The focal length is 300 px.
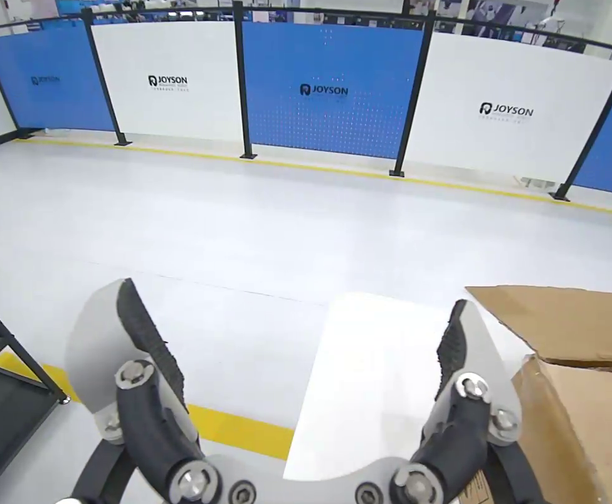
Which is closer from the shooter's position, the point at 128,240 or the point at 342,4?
the point at 128,240

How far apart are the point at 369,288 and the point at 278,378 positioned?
0.673 meters

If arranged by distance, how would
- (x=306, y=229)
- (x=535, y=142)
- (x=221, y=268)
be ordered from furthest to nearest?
(x=535, y=142) → (x=306, y=229) → (x=221, y=268)

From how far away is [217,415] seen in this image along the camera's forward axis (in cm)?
94.0

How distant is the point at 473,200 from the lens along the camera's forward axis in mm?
2501

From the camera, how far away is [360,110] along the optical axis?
2627mm

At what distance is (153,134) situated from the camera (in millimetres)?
3055

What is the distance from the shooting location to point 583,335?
0.220m

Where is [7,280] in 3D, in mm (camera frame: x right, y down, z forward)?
(-1477, 128, 1386)

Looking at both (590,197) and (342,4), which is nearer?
(590,197)

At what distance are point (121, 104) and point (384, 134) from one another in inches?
97.58

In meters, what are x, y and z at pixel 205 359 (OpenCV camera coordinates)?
(-0.387, 0.414, 1.114)

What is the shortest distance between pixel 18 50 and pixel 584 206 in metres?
5.474

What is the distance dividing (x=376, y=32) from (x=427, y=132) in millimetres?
841

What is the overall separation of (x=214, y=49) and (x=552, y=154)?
2905mm

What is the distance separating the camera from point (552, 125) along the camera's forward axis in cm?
239.5

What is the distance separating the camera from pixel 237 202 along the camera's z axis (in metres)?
2.189

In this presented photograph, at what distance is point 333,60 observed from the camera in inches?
97.15

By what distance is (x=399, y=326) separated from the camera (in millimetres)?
421

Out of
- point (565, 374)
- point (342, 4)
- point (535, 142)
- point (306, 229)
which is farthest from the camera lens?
point (342, 4)

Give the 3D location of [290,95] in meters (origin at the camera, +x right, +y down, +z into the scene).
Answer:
(-0.130, -1.312, 2.659)

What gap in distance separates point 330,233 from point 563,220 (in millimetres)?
1914

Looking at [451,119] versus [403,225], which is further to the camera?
[451,119]
